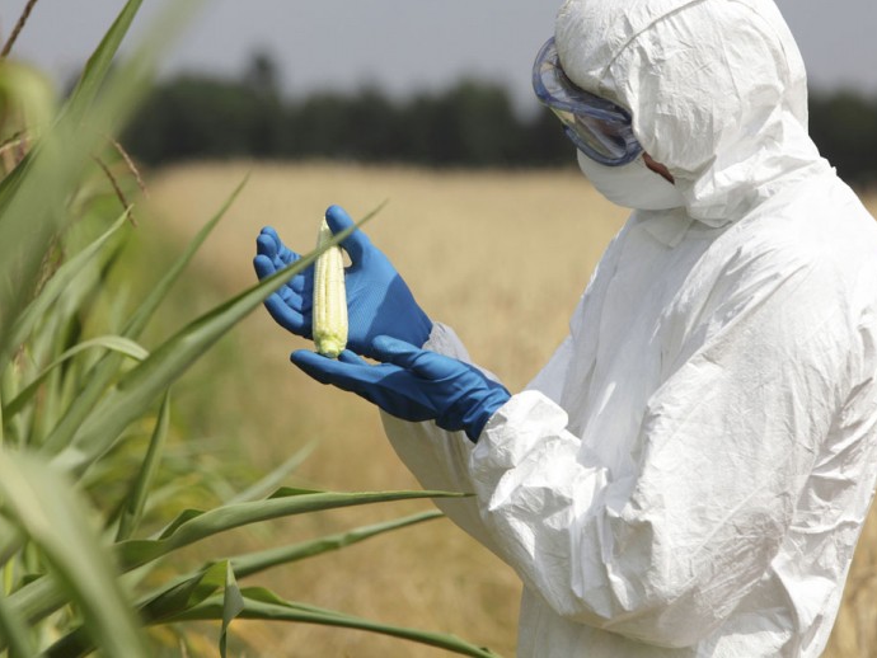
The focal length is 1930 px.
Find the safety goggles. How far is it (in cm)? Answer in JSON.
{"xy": [585, 113], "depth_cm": 178.9}
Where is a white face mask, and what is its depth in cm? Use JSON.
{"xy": [632, 184], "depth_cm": 183.0}
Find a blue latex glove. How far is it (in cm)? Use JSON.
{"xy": [412, 384], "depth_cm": 186.5}
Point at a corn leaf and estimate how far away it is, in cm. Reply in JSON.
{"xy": [249, 515], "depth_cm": 163.1}
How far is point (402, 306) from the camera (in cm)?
202.5
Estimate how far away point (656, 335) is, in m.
1.76
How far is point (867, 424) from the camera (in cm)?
168.6
